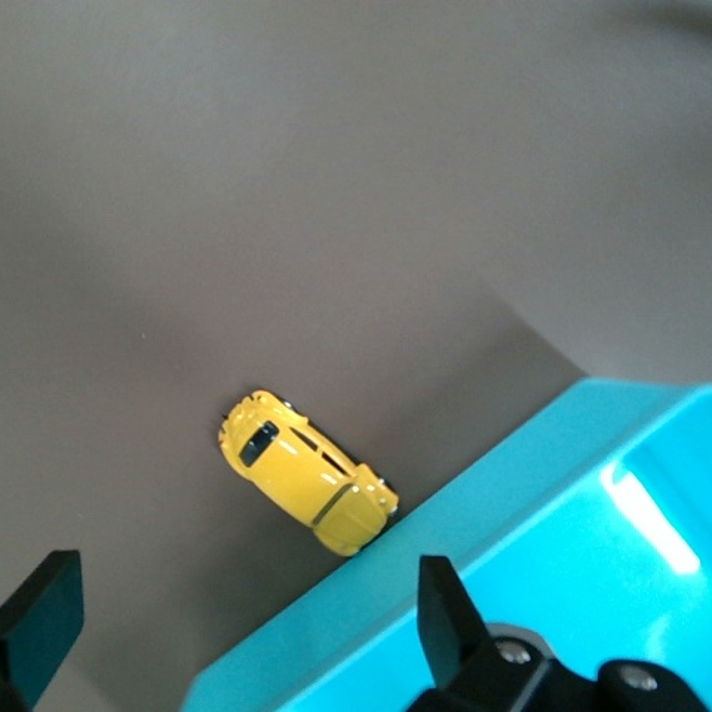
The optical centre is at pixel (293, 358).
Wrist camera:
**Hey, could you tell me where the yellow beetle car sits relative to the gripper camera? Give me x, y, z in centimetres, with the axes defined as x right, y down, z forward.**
(-1.2, 4.5, 30.4)

